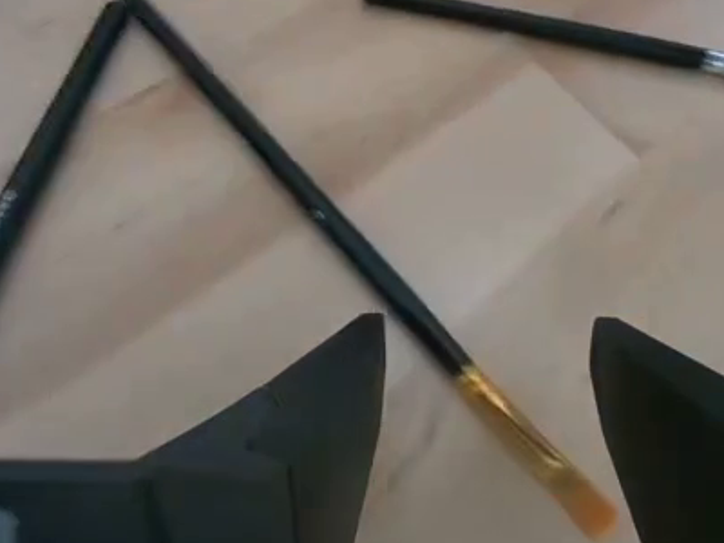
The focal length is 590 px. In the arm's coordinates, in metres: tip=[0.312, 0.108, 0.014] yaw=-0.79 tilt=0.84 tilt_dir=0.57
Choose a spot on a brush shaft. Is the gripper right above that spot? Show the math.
Brush shaft: pixel (314, 201)
Spot straight below the gripper: (467, 385)
Gap right in the picture ≈ -0.037 m
Gap up in the picture ≈ 0.039 m
Picture right, in the arm's axes = (cos(yaw), sin(yaw)) = (cos(-0.79), sin(-0.79)) = (0.704, -0.710)
Picture up, in the arm's axes = (-sin(yaw), cos(yaw)) = (0.710, 0.704)
Move = gap right · picture right + gap up · picture up = -0.037 · (0.704, -0.710) + 0.039 · (0.710, 0.704) = (0.002, 0.054) m
Target = tip + move = (0.312, 0.108) + (0.002, 0.054) = (0.314, 0.162) m
Length of the move = √(0.002² + 0.054²) = 0.054 m
Lined up (within 0.02 m)? 0.054 ≥ 0.02, so no
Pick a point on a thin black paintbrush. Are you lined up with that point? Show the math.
Thin black paintbrush: pixel (587, 507)
Spot straight below the gripper: (467, 385)
Gap right in the picture ≈ 0.027 m
Gap up in the picture ≈ -0.024 m
Picture right, in the arm's axes = (cos(yaw), sin(yaw)) = (cos(-0.79), sin(-0.79)) = (0.704, -0.710)
Picture up, in the arm's axes = (-sin(yaw), cos(yaw)) = (0.710, 0.704)
Move = gap right · picture right + gap up · picture up = 0.027 · (0.704, -0.710) + (-0.024) · (0.710, 0.704) = (0.002, -0.036) m
Target = tip + move = (0.312, 0.108) + (0.002, -0.036) = (0.314, 0.072) m
Length of the move = √(0.002² + (-0.036)²) = 0.036 m
Lined up (within 0.02 m)? 0.036 ≥ 0.02, so no
